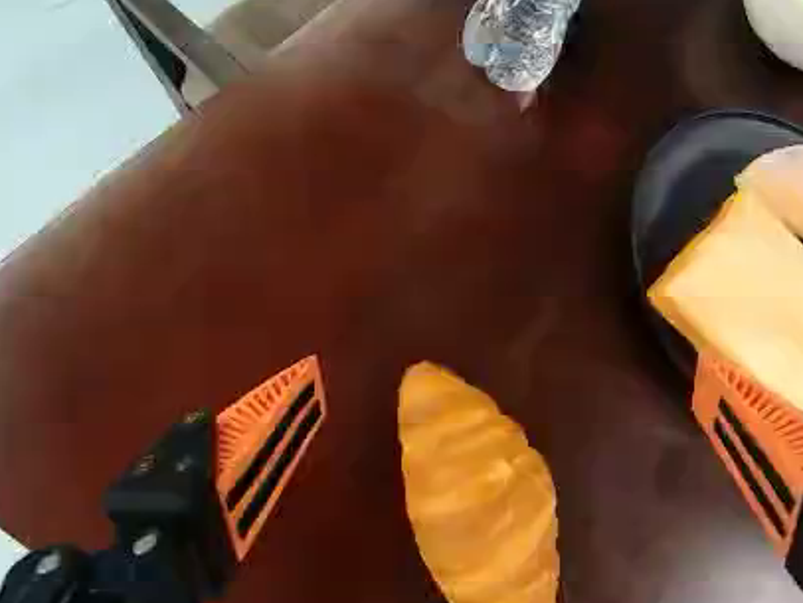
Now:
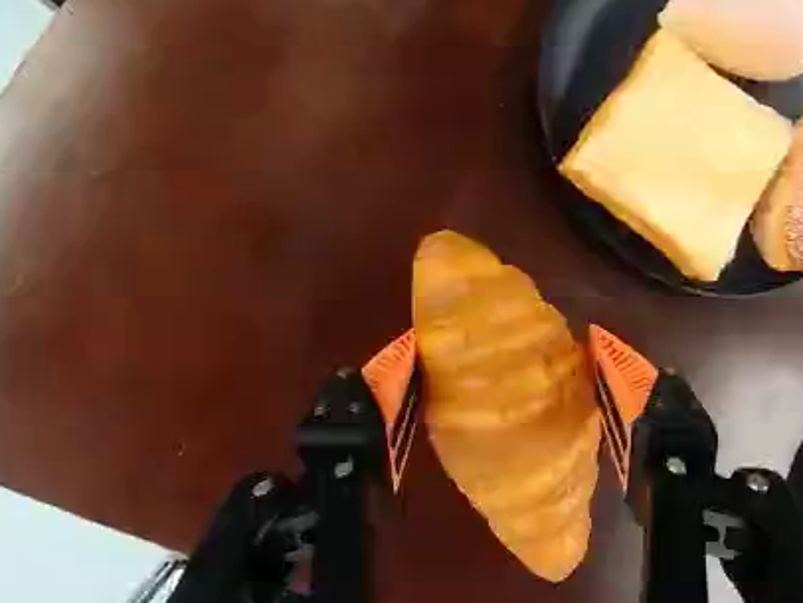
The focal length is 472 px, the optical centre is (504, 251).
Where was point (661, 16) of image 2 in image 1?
[738, 179]
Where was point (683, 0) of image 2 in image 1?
[761, 168]
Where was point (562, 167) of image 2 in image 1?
[650, 293]
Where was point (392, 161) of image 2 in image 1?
[488, 263]
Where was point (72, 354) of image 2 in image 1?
[136, 401]
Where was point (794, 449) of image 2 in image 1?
out of view
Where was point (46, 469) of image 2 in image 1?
[64, 528]
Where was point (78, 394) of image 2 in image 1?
[127, 446]
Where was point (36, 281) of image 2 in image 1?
[126, 318]
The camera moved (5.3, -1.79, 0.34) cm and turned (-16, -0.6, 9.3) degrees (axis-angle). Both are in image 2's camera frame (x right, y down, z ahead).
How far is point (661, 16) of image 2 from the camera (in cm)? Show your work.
Same point in image 1: (738, 179)
Lens distortion: small
With the camera's turn undone = (738, 179) rotated by (16, 0.6, -9.3) degrees = (740, -9)
Disparity in x = 740 - 661 = 79 px
Pixels from centre = 740 - 504 = 236 px
Depth = (focal length * move right - pixels from centre * move ahead) / disparity = (472 * 5.3 - 236 * 0.34) / 79 = (2501.6 - 80.24) / 79 = 2421.36 / 79 = 30.7 cm
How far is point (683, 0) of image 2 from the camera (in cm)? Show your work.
Same point in image 1: (761, 168)
Lens distortion: small
With the camera's turn undone = (761, 168) rotated by (16, 0.6, -9.3) degrees = (766, -27)
Disparity in x = 766 - 683 = 83 px
Pixels from centre = 766 - 504 = 262 px
Depth = (focal length * move right - pixels from centre * move ahead) / disparity = (472 * 5.3 - 262 * 0.34) / 83 = (2501.6 - 89.08) / 83 = 2412.52 / 83 = 29.1 cm
